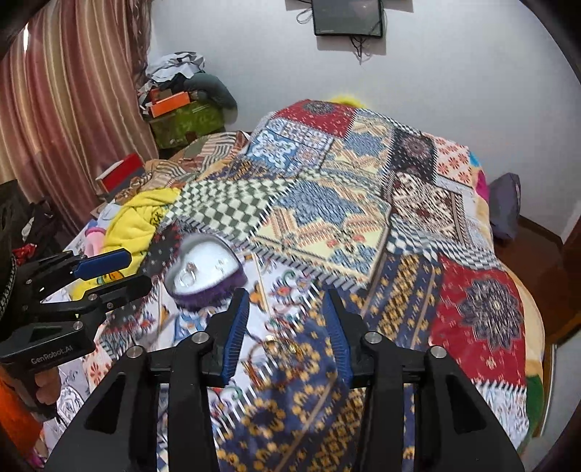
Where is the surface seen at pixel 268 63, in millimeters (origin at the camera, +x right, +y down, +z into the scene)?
(-97, -1196, 1170)

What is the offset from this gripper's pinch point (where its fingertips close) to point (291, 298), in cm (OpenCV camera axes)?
(0.9, 3.3, 13.3)

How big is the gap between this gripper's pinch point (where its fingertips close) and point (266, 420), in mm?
141

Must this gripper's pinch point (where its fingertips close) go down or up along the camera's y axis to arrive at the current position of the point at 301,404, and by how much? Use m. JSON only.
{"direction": "down", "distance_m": 0.122}

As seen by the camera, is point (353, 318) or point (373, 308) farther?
point (373, 308)

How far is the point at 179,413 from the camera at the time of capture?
4.2 centimetres

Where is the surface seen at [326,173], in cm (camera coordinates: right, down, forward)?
(10.3, -15.7, 50.7)

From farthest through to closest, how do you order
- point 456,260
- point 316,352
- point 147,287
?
point 456,260 → point 316,352 → point 147,287

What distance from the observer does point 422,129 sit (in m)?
1.068

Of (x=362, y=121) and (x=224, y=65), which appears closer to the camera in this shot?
(x=362, y=121)

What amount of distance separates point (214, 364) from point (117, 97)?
2024mm

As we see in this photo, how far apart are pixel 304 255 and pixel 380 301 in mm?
110

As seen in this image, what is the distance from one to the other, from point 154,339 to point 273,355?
14.7 cm

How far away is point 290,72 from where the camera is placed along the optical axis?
3.870 feet

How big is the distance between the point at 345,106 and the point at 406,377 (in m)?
0.821

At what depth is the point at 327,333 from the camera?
0.231m

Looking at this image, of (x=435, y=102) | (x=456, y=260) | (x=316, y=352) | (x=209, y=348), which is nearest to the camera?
(x=209, y=348)

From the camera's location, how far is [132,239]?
0.453 metres

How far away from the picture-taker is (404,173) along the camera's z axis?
0.512 m

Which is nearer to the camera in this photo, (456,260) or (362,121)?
(456,260)

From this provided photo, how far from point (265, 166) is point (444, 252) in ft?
1.487

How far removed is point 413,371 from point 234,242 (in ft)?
0.958

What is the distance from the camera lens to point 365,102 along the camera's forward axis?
44.64 inches

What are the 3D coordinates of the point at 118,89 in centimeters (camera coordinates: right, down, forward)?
(-129.7, -118.3, 109.6)

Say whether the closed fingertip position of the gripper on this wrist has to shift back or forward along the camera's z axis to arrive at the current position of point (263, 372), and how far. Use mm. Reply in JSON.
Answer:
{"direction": "forward", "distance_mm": 72}

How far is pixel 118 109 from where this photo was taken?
117.6 cm

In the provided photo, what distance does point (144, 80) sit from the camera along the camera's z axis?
1359 millimetres
